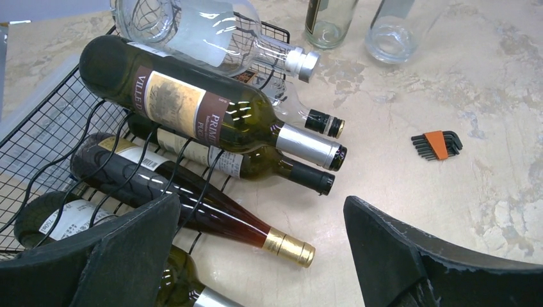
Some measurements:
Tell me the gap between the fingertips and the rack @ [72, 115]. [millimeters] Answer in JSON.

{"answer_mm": 405}

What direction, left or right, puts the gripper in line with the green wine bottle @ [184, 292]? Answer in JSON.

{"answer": "left"}

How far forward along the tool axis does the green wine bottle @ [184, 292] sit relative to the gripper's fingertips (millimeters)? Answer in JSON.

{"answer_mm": 6}

